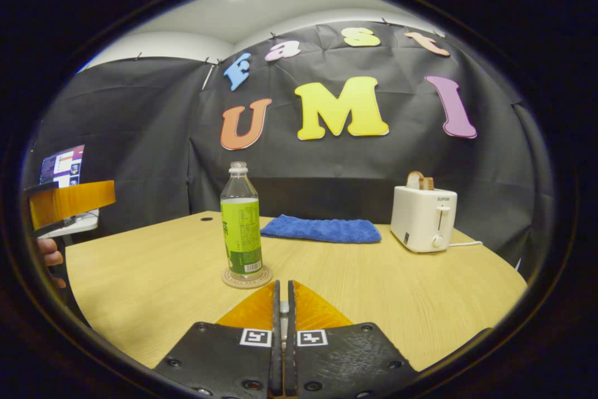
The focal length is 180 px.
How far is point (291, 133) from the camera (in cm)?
69.9
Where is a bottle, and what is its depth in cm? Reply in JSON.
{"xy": [239, 214], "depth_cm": 24.6}
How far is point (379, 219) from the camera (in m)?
0.583
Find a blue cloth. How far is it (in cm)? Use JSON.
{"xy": [338, 231], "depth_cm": 49.1}
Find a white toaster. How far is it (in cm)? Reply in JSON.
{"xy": [425, 207], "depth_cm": 30.7}
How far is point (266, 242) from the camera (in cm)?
46.8
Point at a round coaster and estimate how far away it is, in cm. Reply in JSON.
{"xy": [237, 284], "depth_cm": 25.0}
